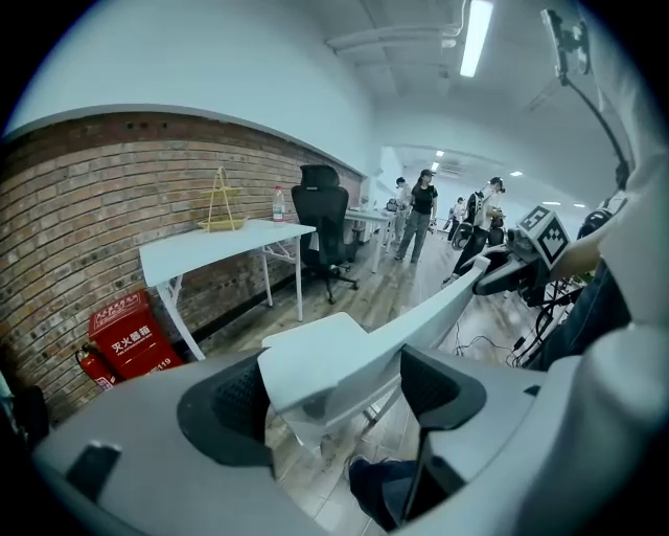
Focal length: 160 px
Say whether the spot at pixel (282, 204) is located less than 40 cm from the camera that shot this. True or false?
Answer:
false
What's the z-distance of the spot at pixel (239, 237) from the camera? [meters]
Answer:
From the lens, the spot at pixel (239, 237) is about 0.638 m away.
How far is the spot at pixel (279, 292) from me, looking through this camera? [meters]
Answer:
From where the picture was taken, the spot at pixel (279, 292) is about 1.545 m away.
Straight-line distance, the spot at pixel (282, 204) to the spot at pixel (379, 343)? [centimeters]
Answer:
Straight-line distance, the spot at pixel (282, 204) to the spot at pixel (379, 343): 86.0 cm.
